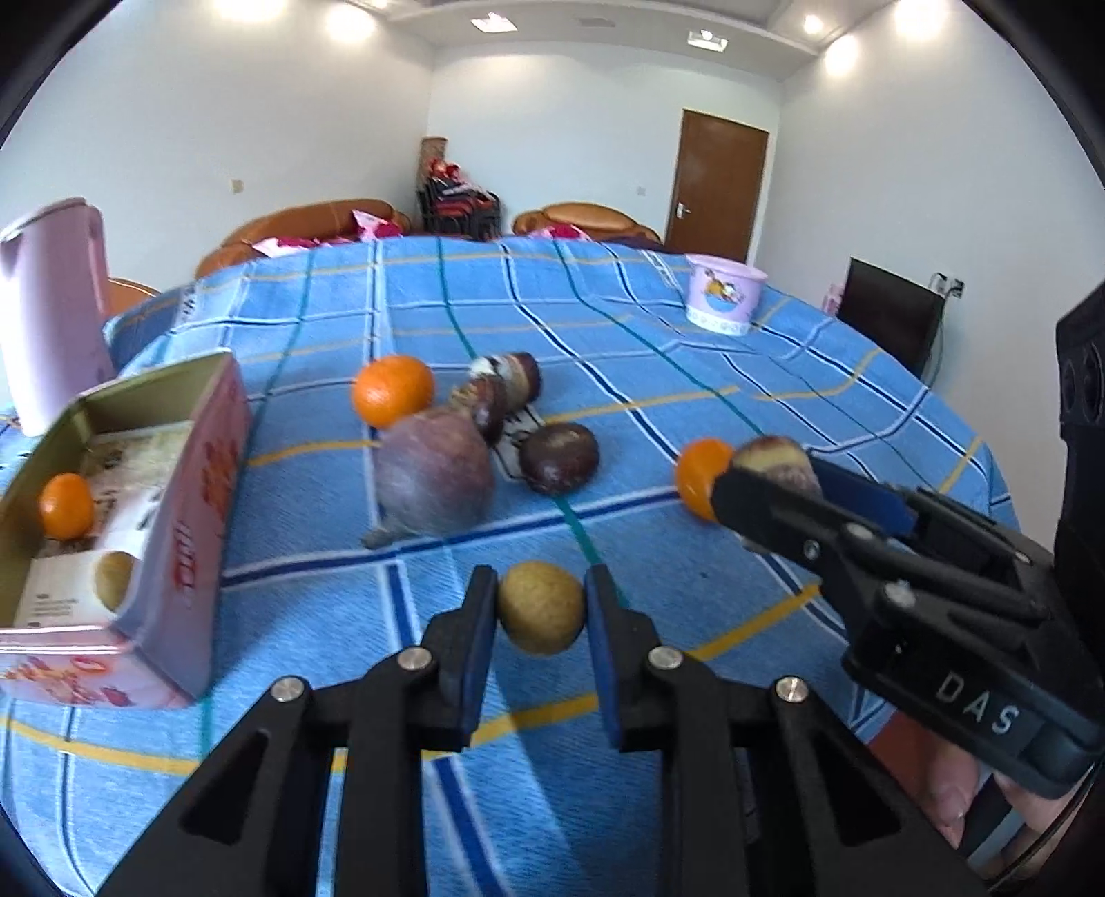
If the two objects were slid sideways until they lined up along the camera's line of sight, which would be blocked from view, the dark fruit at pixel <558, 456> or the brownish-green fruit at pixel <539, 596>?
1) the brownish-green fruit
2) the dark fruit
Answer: 2
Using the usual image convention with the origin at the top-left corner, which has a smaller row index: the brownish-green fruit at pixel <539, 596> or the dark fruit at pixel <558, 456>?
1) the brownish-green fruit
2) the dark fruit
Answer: 2
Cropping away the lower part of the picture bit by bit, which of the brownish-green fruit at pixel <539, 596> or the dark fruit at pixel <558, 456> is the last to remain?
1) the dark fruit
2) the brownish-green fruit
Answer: 1
